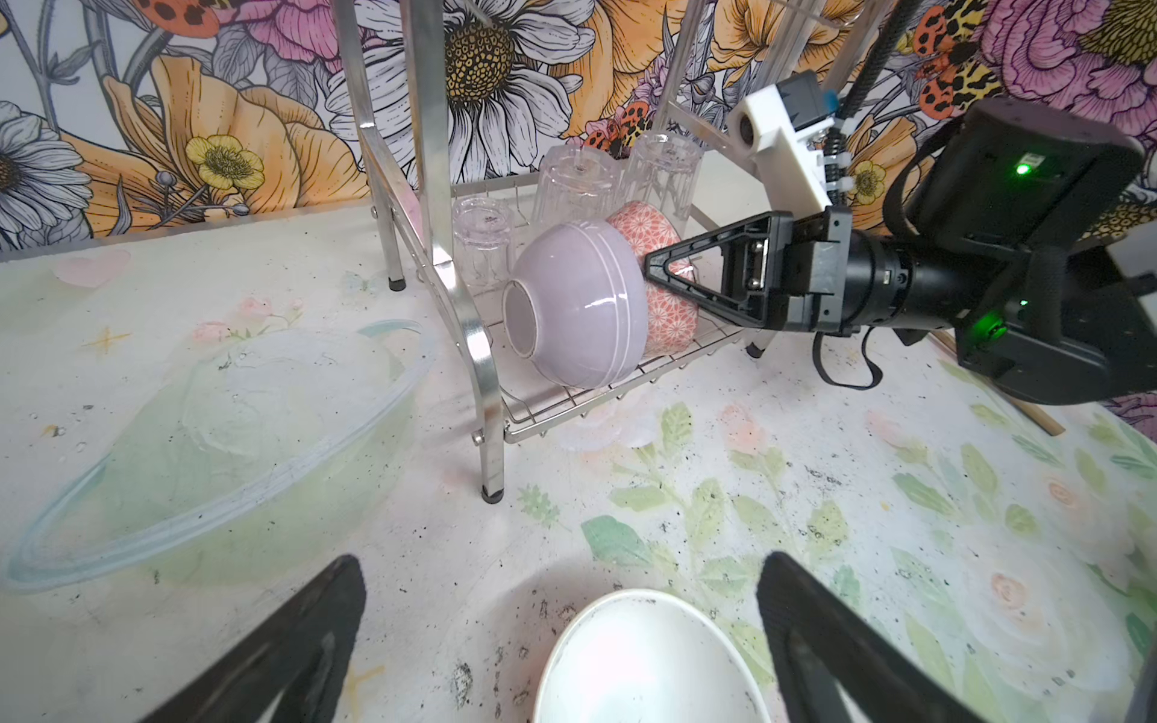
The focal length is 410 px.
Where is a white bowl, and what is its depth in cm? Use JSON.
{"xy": [576, 290], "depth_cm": 24.6}
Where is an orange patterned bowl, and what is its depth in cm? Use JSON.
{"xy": [672, 314], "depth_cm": 27.7}
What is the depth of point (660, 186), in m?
0.380
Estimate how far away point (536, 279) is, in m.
0.254
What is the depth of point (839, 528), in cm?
32.8
